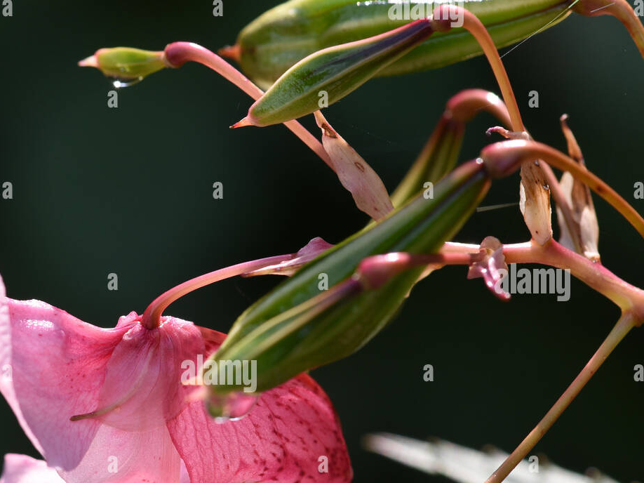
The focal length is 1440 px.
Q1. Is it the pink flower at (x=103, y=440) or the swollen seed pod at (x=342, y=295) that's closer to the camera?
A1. the swollen seed pod

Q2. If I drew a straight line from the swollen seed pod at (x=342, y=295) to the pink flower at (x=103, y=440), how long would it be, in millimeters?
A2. ~35 millimeters

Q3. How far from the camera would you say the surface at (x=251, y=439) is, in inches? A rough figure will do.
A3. ~5 inches

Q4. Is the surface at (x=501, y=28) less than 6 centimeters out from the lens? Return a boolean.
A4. false

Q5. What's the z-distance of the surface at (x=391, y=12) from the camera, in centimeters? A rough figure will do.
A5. ~11 centimeters

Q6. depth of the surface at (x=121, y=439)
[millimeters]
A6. ~123 millimeters

